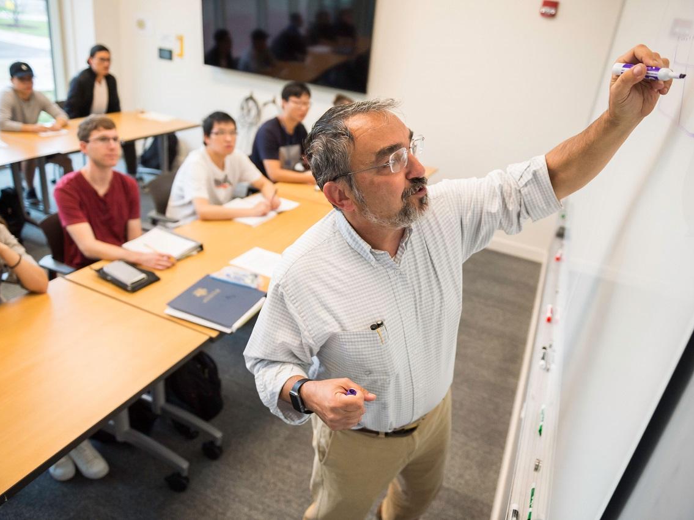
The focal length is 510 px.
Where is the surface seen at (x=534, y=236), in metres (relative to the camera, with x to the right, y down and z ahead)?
(1.76, -0.22, 4.69)

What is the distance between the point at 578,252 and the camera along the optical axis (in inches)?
81.9

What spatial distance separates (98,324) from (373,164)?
1338mm

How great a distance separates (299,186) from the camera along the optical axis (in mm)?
3687

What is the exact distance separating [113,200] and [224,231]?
1.93 ft

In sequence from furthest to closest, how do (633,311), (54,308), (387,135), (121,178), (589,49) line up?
(589,49) > (121,178) > (54,308) > (387,135) > (633,311)

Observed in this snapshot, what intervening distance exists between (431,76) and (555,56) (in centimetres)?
106

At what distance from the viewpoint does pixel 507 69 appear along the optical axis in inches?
170

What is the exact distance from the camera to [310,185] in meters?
3.70

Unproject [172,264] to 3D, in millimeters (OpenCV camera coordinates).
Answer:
(-825, 20, 2402)

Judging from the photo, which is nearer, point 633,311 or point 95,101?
point 633,311

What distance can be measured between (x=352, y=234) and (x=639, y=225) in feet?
2.06

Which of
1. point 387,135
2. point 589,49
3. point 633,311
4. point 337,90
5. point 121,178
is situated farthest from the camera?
point 337,90

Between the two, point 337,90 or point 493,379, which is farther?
point 337,90

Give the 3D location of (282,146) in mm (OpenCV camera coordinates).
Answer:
(-485, -848, 3798)

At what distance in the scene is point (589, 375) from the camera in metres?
1.15

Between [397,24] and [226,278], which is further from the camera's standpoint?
[397,24]

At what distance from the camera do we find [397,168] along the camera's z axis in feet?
3.95

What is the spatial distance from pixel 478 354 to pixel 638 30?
2.00m

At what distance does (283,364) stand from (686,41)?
3.83 ft

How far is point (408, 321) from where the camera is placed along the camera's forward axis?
1317 mm

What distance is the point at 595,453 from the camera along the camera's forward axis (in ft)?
2.96

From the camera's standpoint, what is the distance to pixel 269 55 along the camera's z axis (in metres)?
5.22
